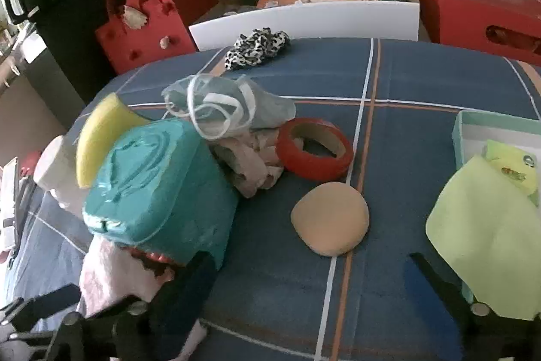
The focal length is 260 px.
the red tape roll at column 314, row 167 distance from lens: 18.2 centimetres.
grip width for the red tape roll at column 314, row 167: 5.6 centimetres.
